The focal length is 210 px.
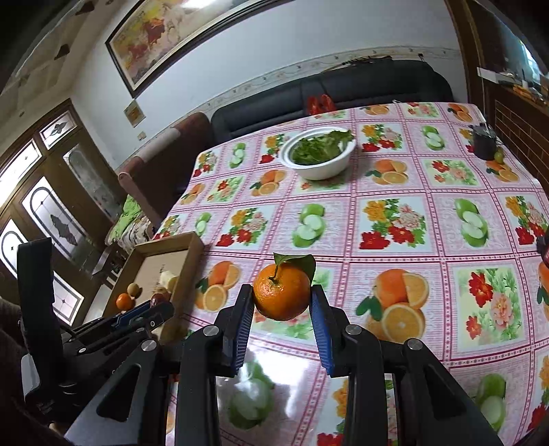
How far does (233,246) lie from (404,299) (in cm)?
26.9

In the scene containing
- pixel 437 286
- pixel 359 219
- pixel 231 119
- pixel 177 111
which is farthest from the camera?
pixel 177 111

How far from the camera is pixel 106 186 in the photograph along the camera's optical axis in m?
2.399

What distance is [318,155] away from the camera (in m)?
0.361

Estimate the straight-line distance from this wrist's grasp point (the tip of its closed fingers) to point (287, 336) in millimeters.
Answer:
111

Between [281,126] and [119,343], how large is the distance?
57.2 centimetres

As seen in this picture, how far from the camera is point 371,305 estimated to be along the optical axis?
0.200 metres

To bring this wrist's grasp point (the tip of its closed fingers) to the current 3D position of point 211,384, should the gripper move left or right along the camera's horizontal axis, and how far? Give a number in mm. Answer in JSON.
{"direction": "left", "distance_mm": 23}

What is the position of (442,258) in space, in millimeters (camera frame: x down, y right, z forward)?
(27, 190, 194)

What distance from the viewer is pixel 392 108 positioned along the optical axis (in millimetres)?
397

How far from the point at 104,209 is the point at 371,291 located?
140.97 inches

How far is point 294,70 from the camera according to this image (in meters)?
1.242

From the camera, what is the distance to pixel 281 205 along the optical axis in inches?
14.58

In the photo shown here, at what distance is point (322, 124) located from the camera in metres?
0.457

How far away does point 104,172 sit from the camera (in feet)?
7.597

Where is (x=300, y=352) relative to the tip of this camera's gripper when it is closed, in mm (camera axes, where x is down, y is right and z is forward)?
(84, 20, 65)

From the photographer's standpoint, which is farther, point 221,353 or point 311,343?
point 311,343

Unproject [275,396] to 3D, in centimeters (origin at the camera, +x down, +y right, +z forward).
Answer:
(16.1, -0.5, 16.7)

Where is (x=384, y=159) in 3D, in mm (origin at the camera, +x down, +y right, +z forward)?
(-150, 203, 356)

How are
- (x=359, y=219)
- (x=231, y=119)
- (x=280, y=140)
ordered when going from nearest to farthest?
(x=359, y=219) → (x=280, y=140) → (x=231, y=119)

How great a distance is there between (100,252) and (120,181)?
6.711 feet

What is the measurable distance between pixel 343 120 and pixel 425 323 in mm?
459

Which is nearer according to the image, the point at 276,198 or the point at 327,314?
the point at 327,314

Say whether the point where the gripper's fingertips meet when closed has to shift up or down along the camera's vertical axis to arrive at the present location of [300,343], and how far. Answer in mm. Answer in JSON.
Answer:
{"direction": "down", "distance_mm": 77}

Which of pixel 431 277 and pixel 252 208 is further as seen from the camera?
pixel 252 208

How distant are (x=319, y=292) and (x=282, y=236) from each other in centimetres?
21.5

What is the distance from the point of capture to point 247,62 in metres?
1.264
